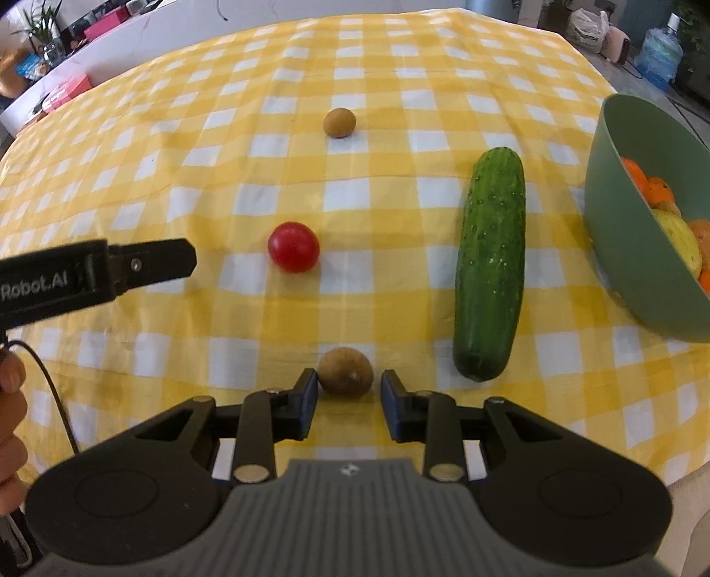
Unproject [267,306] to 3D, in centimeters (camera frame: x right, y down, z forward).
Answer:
(-4.7, 0.5, 18.6)

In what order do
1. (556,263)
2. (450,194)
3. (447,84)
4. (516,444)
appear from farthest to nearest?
(447,84) → (450,194) → (556,263) → (516,444)

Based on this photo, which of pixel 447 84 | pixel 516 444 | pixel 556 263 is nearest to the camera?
pixel 516 444

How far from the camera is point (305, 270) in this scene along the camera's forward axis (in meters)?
0.187

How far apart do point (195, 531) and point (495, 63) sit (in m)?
0.431

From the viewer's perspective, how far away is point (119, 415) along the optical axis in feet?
0.544

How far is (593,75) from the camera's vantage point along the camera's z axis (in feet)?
0.937

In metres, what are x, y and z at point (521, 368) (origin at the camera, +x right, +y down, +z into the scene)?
(0.093, 0.038, 0.162)

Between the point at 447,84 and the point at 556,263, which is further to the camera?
the point at 447,84

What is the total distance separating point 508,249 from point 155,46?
6.091 ft

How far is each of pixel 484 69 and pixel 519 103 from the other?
0.063m

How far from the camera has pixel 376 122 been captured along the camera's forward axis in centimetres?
24.2

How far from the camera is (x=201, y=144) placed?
0.249 meters

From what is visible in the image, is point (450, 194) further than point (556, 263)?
Yes

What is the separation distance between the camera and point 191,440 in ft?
0.212

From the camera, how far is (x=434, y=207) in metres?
0.204

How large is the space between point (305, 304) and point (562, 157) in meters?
0.241

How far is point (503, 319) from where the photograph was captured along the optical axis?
14.4 cm

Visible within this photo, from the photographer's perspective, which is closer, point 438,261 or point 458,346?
point 458,346

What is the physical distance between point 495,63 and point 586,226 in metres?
0.232

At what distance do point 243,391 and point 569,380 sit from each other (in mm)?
182

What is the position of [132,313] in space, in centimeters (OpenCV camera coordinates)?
(-14.6, 1.0, 19.0)

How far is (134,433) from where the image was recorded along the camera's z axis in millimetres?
63
